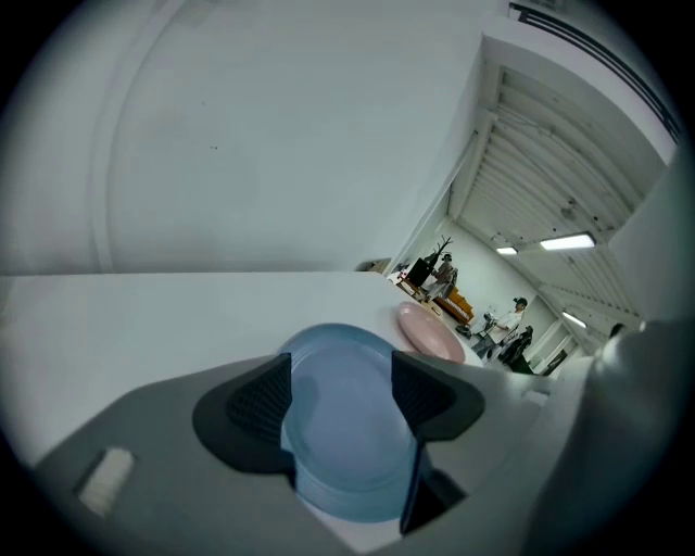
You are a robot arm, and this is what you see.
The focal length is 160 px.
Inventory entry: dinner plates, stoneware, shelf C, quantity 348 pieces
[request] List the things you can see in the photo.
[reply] A blue plate, a pink plate, a gripper, a white tabletop, ceiling lights and people in the background.
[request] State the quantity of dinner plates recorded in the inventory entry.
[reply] 348 pieces
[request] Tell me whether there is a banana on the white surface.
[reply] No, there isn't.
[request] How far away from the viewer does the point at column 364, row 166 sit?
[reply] 486 mm
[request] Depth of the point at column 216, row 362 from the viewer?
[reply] 159 mm
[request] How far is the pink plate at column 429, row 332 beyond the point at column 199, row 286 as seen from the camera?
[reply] 247 mm
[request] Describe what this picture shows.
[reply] A gripper with dark fingers is positioned around a blue plate on a white surface, with a pink plate nearby and people in a large room in the background.
